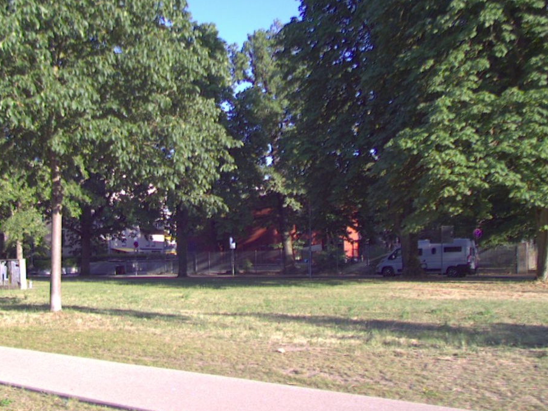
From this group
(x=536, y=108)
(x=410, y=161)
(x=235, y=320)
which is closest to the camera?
(x=235, y=320)

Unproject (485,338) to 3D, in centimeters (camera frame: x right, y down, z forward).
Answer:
(296, 187, 925)

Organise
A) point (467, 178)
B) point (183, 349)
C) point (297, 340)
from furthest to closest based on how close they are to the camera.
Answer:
point (467, 178) > point (297, 340) > point (183, 349)

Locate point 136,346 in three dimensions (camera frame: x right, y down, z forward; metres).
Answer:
(-1.99, 1.99, 8.53)

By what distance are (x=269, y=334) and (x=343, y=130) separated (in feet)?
62.1

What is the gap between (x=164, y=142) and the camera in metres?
12.5

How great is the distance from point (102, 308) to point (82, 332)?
547cm

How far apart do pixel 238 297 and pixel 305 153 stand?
12.3 meters

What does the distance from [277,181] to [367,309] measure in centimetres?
3213

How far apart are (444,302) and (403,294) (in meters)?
2.96

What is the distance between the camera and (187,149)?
35.9 ft

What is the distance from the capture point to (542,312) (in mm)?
13411

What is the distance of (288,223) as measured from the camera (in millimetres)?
54662

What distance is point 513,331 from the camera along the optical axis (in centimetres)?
1036

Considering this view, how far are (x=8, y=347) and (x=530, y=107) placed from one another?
51.0 ft

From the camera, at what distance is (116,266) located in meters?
64.3

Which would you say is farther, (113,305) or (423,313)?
(113,305)

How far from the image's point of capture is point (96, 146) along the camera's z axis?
11232mm

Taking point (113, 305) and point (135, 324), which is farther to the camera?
point (113, 305)

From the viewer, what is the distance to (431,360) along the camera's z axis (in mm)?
7046

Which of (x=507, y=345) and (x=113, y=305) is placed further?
(x=113, y=305)

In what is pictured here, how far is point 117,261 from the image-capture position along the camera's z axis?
236 ft

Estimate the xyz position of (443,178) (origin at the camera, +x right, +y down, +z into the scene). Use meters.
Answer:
(4.42, -0.67, 17.46)
